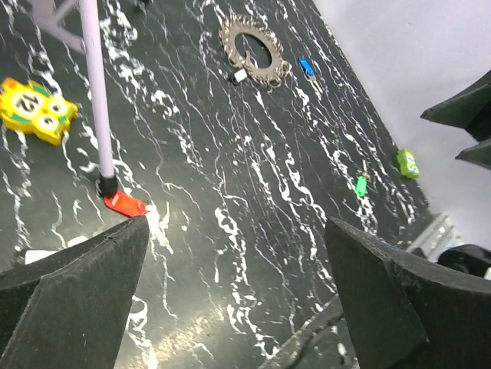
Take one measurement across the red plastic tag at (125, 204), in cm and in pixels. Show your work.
Physical span ≈ 4.3 cm
Edges: (111, 198), (146, 213)
Span in the image = √((146 − 111)² + (213 − 198)²) = 38 px
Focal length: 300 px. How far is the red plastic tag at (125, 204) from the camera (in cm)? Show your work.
Depth = focal length × physical span / span in the image = 300 × 4.3 / 38 = 33.9 cm
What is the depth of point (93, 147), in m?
0.358
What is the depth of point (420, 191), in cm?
75.0
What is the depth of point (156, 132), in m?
0.410
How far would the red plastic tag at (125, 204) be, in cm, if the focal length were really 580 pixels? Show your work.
Depth = focal length × physical span / span in the image = 580 × 4.3 / 38 = 65.6 cm
